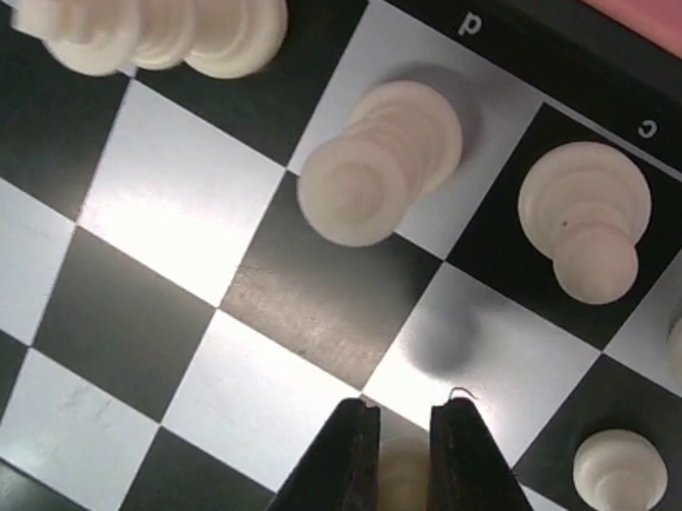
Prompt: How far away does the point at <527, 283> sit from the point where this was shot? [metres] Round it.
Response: ~0.11 metres

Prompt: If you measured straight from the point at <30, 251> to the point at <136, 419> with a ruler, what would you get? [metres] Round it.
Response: ~0.04 metres

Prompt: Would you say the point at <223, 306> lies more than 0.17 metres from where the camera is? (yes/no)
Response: No

